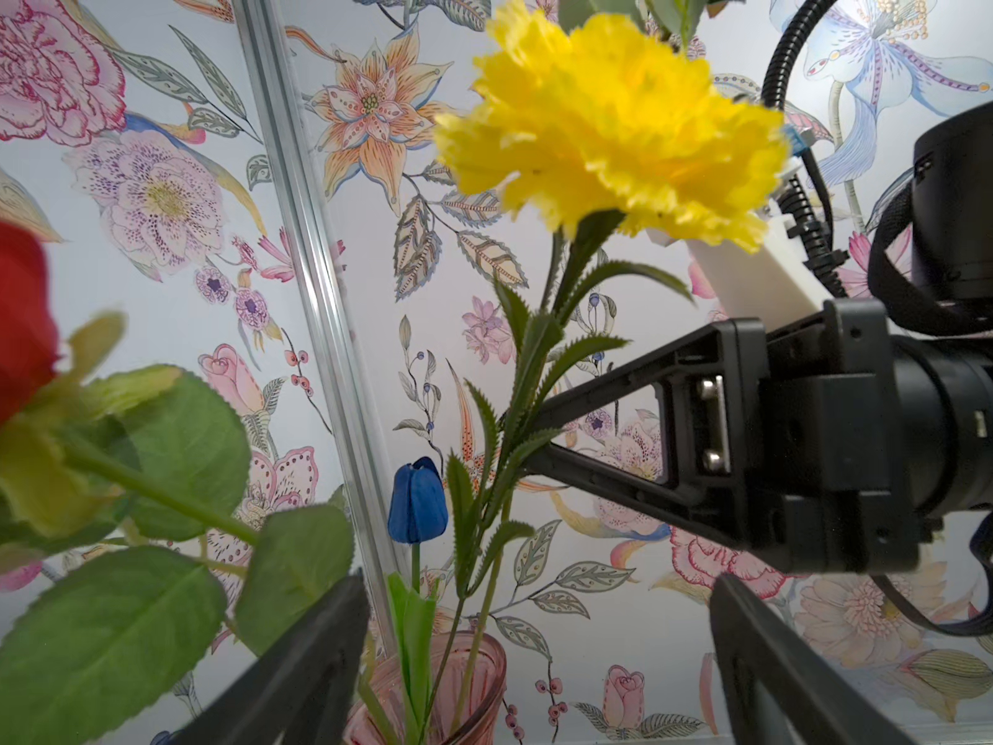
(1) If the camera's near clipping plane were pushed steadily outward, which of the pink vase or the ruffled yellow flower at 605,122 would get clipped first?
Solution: the ruffled yellow flower
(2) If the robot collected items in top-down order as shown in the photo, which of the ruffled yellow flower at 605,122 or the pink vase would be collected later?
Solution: the pink vase
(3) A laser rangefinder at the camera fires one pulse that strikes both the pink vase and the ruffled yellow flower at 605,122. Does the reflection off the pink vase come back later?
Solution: yes
